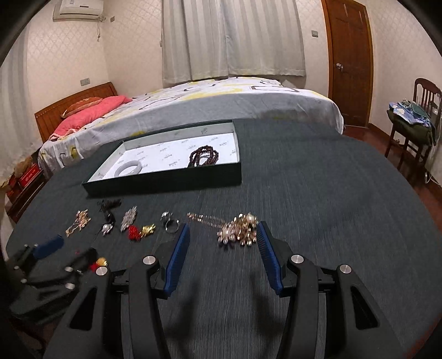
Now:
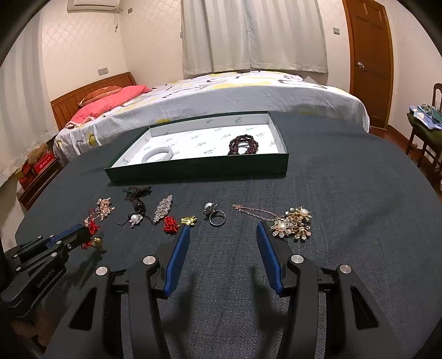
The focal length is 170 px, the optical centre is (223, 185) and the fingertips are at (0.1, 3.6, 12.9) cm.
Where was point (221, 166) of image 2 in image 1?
[182, 178]
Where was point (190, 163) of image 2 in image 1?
[155, 175]
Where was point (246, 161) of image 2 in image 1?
[202, 171]
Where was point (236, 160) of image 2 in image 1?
[193, 172]
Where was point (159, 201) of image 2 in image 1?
[125, 212]
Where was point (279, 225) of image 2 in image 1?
[224, 231]
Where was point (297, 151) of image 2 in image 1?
[256, 159]
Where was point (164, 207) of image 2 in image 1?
[130, 217]
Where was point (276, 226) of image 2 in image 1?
[222, 232]
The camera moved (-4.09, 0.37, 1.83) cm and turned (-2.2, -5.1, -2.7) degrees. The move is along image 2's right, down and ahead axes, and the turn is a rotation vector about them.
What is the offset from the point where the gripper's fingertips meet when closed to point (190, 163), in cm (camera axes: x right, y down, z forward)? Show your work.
In image 1: (155, 175)
Lens distortion: too large to triangulate
Estimated depth ≈ 24.0 cm
Right of the camera = (x − centre x) × depth ÷ focal length = (190 − 223) × 24.0 ÷ 170 = -4.7 cm
Down from the camera = (y − centre y) × depth ÷ focal length = (163 − 185) × 24.0 ÷ 170 = -3.1 cm
Offset = (right, down, depth) − fingertips = (-4.7, -3.1, 24.0) − (0.1, 3.6, 12.9) = (-4.8, -6.7, 11.1) cm
Would the fingertips close on that exact spot? no
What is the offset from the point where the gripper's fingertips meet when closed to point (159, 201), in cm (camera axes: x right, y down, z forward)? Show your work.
In image 1: (125, 212)
Lens distortion: too large to triangulate
Estimated depth ≈ 23.1 cm
Right of the camera ≈ -9.2 cm
Down from the camera ≈ 2.3 cm
Offset = (right, down, depth) − fingertips = (-9.2, 2.3, 23.1) − (0.1, 3.6, 12.9) = (-9.3, -1.3, 10.2) cm
Would the fingertips close on that exact spot? no
